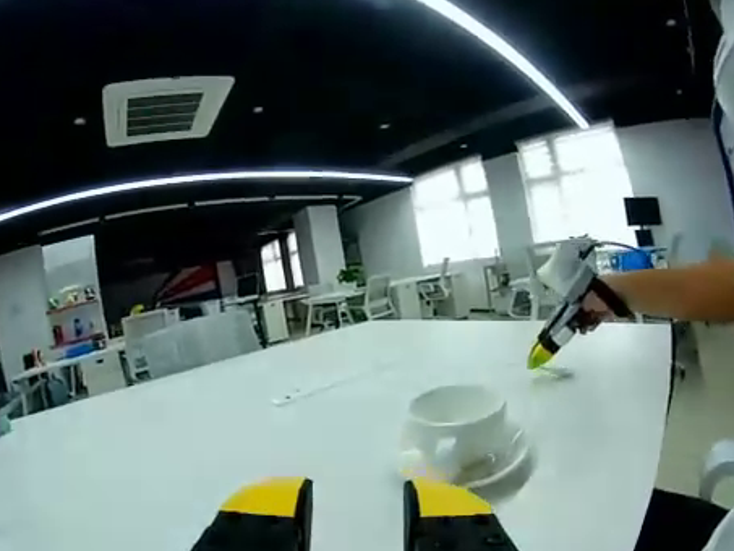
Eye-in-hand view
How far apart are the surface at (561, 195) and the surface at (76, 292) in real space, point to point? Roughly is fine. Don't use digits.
Six hundred sixteen centimetres
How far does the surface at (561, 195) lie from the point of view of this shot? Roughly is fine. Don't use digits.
Four hundred ten centimetres
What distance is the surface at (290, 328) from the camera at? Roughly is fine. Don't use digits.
Five hundred seventy-eight centimetres
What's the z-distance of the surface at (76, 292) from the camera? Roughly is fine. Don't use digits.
Two hundred eighty-one centimetres
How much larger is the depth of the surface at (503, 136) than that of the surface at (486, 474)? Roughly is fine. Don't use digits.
Four hundred twenty-one centimetres
